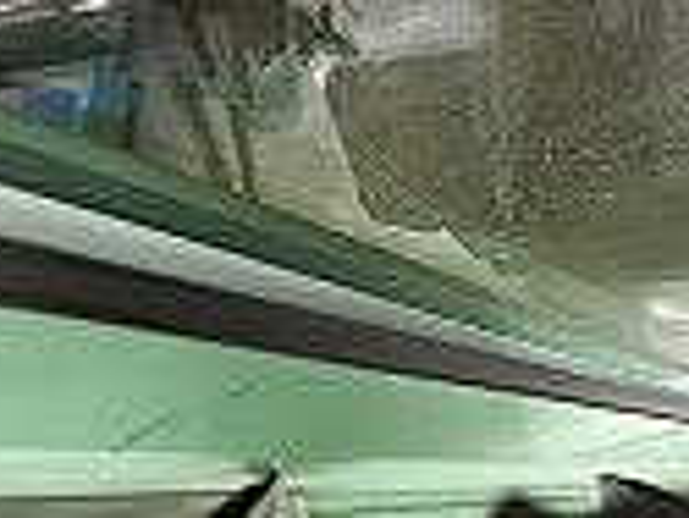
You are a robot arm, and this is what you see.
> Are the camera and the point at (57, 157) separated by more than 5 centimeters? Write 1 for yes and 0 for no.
1
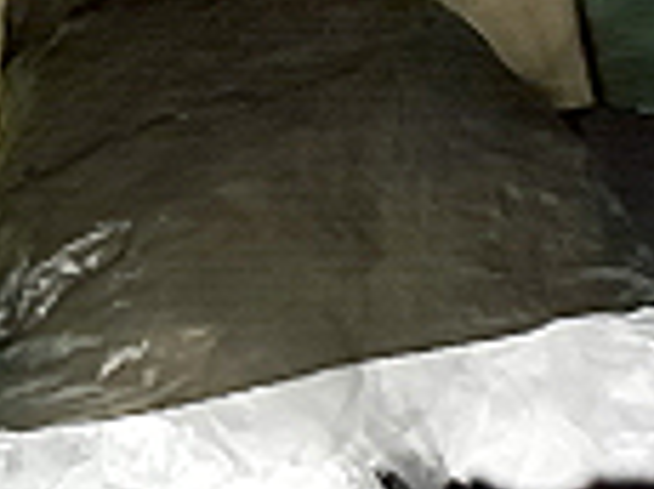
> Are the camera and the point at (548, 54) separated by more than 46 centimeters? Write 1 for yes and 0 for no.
1
